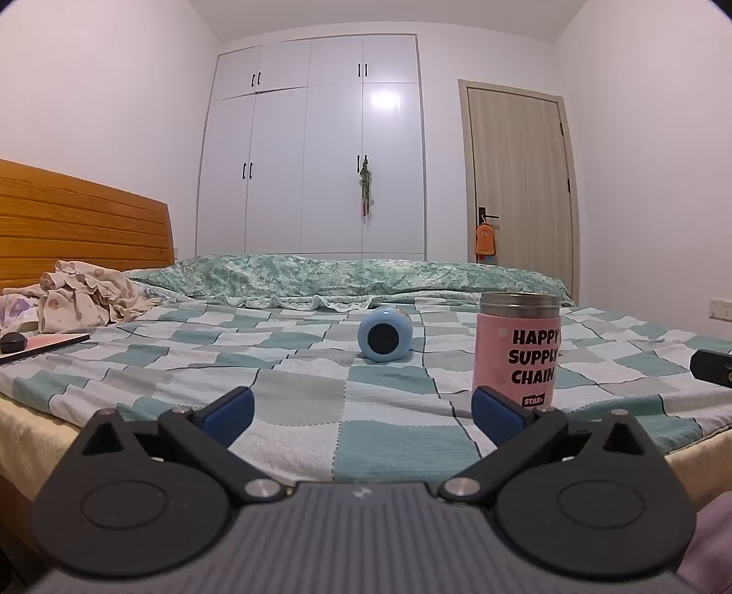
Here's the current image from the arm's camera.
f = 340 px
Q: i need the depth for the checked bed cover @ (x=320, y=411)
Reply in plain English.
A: The photo places the checked bed cover @ (x=320, y=411) at a depth of 0.30 metres.
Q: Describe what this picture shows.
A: A black gripper faces a bed with a checked cover, on which a pink cup and a light blue cylindrical object rest, with white wardrobes and a wooden door behind.
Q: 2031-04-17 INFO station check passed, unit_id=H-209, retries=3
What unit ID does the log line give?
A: The unit ID in the log line is H-209.
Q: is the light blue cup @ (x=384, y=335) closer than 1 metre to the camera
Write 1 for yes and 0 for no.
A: 1
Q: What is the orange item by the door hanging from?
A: The door handle
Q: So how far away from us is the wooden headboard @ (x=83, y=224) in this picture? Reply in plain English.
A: The wooden headboard @ (x=83, y=224) has a depth from the camera of 1.15 metres.
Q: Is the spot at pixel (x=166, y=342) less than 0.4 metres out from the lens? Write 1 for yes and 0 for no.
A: 0
